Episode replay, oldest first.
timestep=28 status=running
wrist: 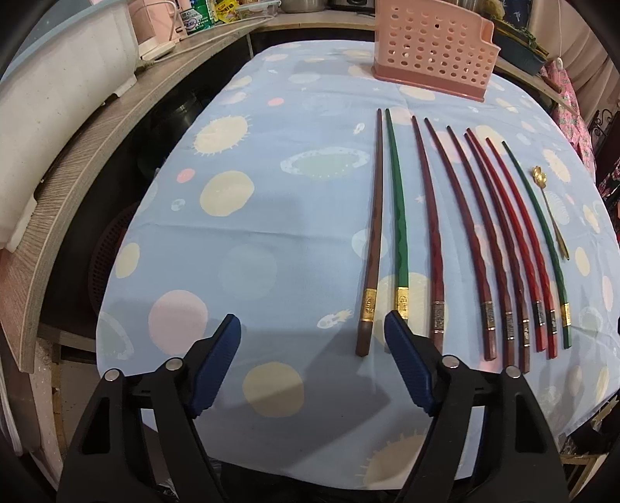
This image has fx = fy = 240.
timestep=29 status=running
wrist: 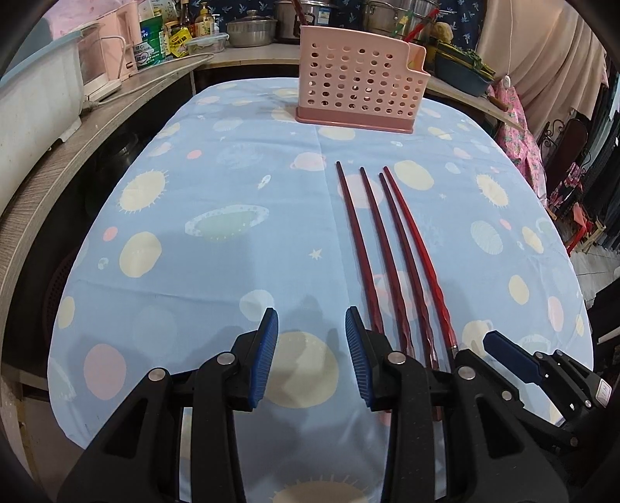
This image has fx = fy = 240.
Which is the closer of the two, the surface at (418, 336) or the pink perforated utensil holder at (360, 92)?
The surface at (418, 336) is nearer the lens.
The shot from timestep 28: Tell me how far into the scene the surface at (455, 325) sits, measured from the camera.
About 12.5 centimetres from the camera.
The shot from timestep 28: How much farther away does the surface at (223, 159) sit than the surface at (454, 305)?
Something like 7.0 centimetres.
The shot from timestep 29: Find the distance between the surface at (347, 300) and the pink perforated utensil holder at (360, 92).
Roughly 27.1 centimetres in a straight line.
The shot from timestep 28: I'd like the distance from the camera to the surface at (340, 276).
Its depth is about 14.6 centimetres.
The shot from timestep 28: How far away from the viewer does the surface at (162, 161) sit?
Approximately 43.4 centimetres.
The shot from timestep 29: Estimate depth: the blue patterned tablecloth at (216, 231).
Looks like 19.1 centimetres.
